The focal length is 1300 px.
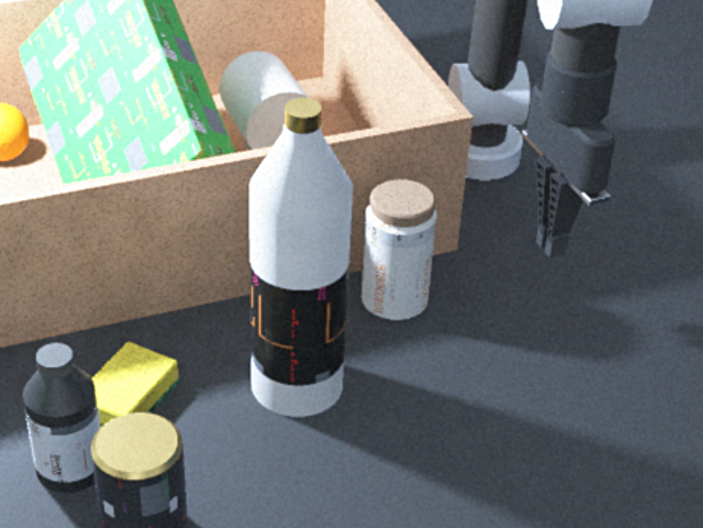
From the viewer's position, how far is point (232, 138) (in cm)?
158.7

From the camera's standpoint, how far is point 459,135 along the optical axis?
4.396 ft

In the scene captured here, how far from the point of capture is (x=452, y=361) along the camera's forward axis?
1.29 metres

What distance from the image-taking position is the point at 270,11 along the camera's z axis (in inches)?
63.90

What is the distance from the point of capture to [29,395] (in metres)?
1.09

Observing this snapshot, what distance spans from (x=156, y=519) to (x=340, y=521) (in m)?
0.17

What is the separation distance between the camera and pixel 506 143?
5.066ft

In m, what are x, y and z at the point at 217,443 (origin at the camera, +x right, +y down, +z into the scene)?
(-0.124, 0.166, 1.192)

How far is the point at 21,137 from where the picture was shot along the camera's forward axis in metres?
1.50

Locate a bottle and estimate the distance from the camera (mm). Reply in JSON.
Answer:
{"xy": [61, 421], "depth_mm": 1081}

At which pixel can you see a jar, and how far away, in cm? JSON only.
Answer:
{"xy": [399, 249], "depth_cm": 127.6}

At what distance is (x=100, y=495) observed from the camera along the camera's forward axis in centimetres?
104.6

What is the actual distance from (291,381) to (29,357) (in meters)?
0.27

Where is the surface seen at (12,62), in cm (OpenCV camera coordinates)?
(-40.0, -23.7, 153.3)
